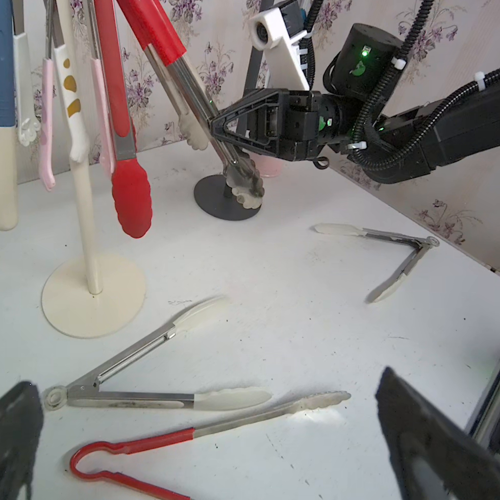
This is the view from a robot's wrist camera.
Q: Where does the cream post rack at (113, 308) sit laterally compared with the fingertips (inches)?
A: left: 5.3 inches
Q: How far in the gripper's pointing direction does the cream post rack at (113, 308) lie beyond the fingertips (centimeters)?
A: 29.5 centimeters
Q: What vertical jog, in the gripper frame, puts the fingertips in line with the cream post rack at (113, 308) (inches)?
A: down: 9.7 inches
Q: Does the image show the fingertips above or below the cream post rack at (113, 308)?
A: below
